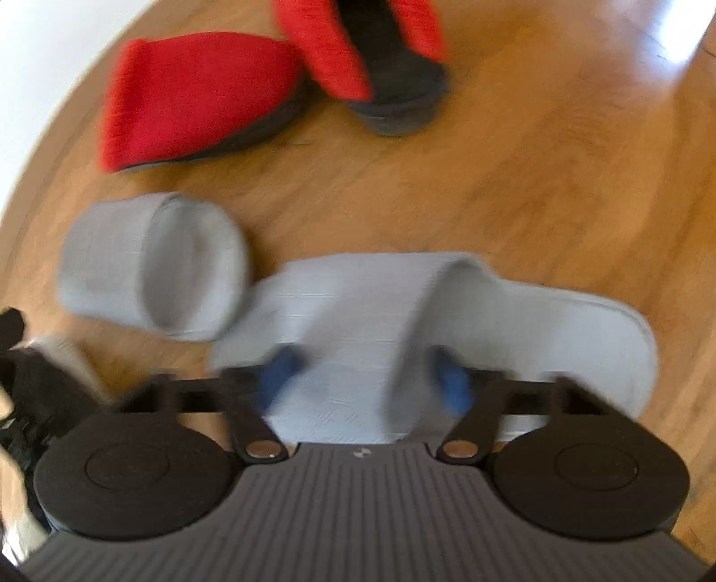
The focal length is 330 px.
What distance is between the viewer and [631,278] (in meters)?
0.148

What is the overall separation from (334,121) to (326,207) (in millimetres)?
62

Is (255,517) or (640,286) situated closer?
(255,517)

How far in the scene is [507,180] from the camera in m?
0.170

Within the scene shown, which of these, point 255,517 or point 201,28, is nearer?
point 255,517

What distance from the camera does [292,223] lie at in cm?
18.9

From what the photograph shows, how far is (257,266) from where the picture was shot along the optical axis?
0.187 metres

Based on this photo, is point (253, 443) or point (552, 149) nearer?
point (253, 443)

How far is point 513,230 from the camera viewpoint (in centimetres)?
16.4

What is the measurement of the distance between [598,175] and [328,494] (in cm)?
21.6

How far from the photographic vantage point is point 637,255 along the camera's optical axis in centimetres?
14.9

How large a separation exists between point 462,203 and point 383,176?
47 mm

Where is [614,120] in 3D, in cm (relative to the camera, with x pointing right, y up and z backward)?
(17.8, 12.1, -16.6)

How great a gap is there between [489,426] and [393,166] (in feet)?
0.512

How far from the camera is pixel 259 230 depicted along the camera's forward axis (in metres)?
0.190

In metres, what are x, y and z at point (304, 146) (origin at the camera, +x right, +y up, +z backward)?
(-0.037, 0.091, -0.196)

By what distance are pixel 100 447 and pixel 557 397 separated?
107mm

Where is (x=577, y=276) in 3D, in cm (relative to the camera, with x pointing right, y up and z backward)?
(11.6, 0.7, -15.5)

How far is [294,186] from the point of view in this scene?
19.2cm

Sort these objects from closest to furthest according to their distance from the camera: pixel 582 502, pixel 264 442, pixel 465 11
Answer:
pixel 582 502 < pixel 264 442 < pixel 465 11

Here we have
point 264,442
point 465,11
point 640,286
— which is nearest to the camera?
point 264,442

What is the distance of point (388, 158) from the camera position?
0.186m
